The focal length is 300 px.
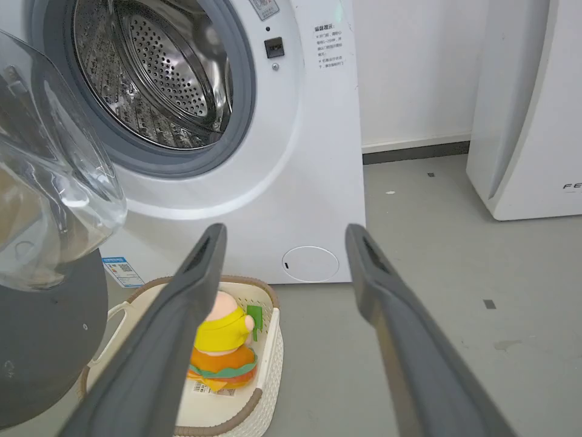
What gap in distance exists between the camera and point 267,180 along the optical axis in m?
0.491

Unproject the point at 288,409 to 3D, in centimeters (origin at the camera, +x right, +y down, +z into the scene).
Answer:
(-0.4, 31.5, 48.9)

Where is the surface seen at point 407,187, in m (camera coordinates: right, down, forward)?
(0.342, -0.093, 0.886)

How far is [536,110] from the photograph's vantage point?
511 millimetres

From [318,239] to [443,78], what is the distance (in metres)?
0.601

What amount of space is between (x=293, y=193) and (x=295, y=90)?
0.158 m

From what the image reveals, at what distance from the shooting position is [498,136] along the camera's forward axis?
2.019ft

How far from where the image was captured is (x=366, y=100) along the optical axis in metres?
0.852

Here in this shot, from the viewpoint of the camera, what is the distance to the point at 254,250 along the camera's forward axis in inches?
23.20

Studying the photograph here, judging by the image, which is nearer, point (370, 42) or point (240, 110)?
point (240, 110)

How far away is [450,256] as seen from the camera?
0.666m

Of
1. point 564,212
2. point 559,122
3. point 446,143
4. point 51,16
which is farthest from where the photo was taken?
point 446,143

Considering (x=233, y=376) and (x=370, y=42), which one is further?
(x=370, y=42)

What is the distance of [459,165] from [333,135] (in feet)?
2.196

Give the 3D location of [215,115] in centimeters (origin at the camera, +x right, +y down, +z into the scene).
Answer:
(-21.4, -29.3, 83.3)

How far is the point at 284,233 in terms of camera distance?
0.551 metres

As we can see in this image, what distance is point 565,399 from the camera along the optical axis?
42.5cm

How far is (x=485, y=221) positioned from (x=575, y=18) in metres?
0.429

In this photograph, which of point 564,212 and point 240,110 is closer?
point 240,110

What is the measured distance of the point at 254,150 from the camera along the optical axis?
0.467 m

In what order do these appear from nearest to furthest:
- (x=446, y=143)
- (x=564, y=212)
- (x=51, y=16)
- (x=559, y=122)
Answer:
(x=51, y=16) → (x=559, y=122) → (x=564, y=212) → (x=446, y=143)

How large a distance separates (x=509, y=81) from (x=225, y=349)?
699 mm

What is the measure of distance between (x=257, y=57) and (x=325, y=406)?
0.533 metres
